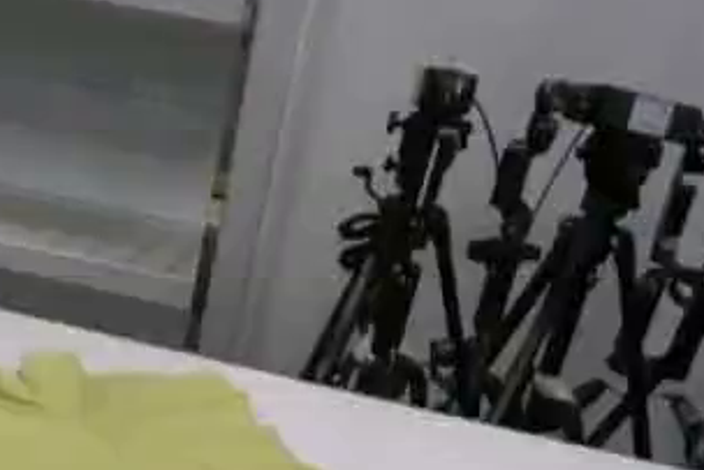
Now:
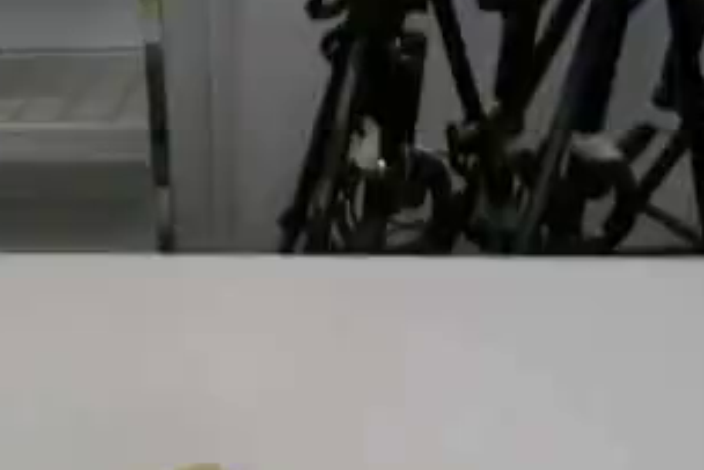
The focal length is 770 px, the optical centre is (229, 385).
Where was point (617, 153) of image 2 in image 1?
[570, 397]
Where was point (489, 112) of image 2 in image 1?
[467, 338]
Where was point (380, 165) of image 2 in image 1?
[370, 358]
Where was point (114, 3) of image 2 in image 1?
[189, 193]
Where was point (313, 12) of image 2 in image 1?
[344, 233]
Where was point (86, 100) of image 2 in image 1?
[149, 255]
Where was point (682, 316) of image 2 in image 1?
[519, 465]
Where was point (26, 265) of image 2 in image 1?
[88, 338]
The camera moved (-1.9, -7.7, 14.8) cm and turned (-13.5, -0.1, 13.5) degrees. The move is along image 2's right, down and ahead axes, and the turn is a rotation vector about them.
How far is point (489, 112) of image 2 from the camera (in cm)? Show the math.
In image 1: (467, 338)
Lens distortion: small
Corrected for the turn = (467, 338) rotated by (13.5, 0.1, -13.5) degrees = (440, 93)
Parallax in x = 440 - 489 = -49 px
Pixels from centre = 440 - 229 = 211 px
Depth = (focal length × move right - pixels from centre × move ahead) / parallax = (770 × (-1.9) - 211 × 14.8) / (-49) = (-1463 - 3122.8) / (-49) = -4585.8 / (-49) = 93.6 cm
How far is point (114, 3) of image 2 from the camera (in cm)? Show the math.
In image 1: (189, 193)
Lens distortion: small
Corrected for the turn = (189, 193) rotated by (13.5, 0.1, -13.5) degrees = (116, 3)
Parallax in x = 116 - 114 = 2 px, too small to triangulate
Estimated depth ≈ 109.2 cm
